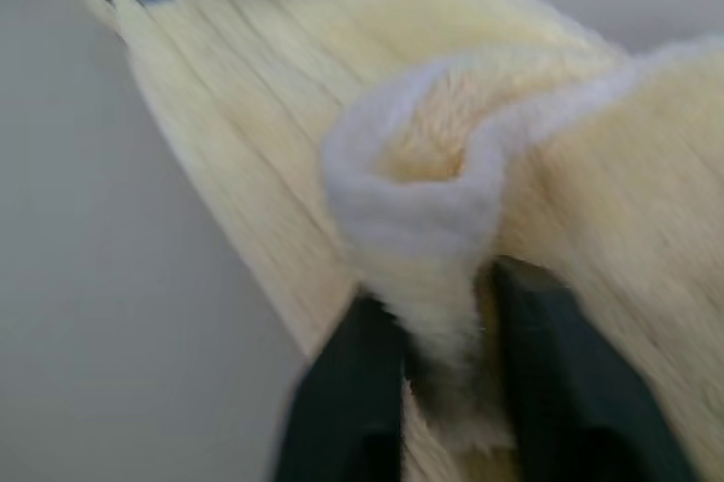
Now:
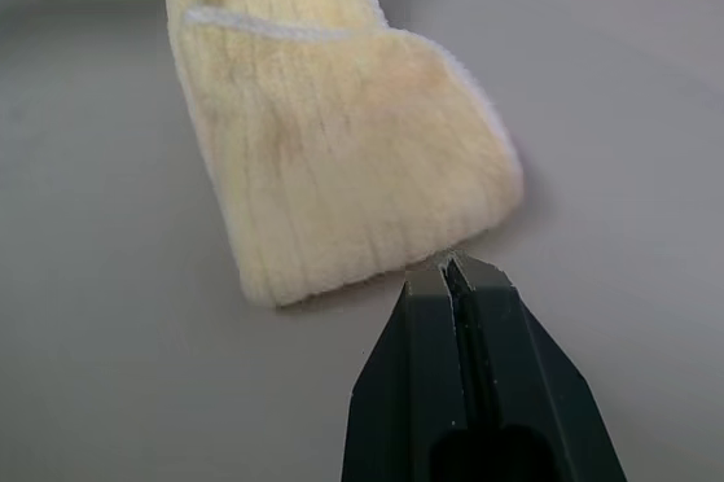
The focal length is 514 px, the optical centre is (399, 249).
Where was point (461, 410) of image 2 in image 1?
on the gripper
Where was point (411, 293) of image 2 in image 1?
on the gripper
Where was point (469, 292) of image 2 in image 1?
on the gripper
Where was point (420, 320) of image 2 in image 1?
on the gripper
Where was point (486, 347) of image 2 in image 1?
on the gripper
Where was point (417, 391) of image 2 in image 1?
on the gripper
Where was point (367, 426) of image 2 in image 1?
on the gripper
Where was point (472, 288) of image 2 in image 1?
on the gripper
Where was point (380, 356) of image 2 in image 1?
on the gripper
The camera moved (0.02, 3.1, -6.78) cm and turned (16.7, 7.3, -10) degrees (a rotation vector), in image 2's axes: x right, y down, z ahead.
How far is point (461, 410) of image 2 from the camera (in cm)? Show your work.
Match in image 1: it moves with the camera, so can't triangulate
Estimated depth ≈ 5.9 cm
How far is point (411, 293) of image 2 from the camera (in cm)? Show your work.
Match in image 1: it moves with the camera, so can't triangulate
Estimated depth ≈ 7.5 cm
